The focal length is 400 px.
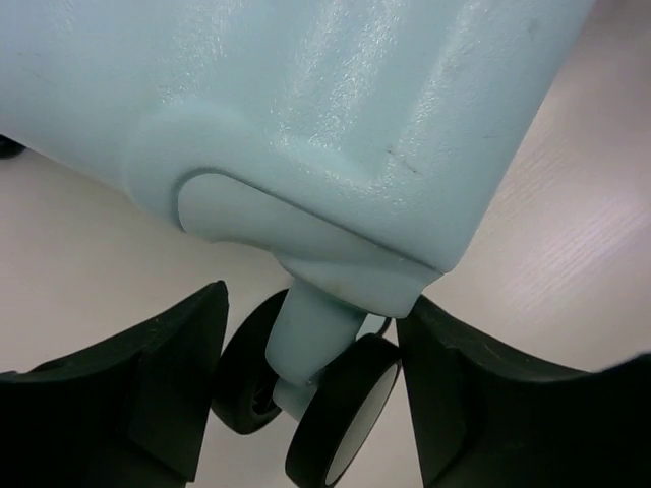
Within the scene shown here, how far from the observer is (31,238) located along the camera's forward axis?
34.7cm

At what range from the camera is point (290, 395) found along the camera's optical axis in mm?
136

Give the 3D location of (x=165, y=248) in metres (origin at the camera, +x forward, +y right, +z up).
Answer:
(0.339, -0.140, -0.003)

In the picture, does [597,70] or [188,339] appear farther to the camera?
[597,70]

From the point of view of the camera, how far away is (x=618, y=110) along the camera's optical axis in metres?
0.309

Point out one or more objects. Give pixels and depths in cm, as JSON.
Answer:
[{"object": "black caster wheel", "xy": [341, 432], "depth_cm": 11.8}]

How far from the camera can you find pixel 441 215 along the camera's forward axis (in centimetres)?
8.9

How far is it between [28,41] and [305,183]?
2.78 inches

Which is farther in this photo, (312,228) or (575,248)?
(575,248)

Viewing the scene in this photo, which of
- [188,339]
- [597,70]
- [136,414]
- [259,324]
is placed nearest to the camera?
[136,414]

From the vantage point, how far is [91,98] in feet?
0.299

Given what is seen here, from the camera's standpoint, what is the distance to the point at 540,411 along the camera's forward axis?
5.0 cm

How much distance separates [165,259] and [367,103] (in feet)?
0.972

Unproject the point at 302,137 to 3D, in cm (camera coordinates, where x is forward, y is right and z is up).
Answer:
(8.8, -0.6, 2.4)

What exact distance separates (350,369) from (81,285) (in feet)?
1.039

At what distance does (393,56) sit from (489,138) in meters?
0.028

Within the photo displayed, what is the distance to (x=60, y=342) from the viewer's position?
350mm

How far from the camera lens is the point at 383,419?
333 mm
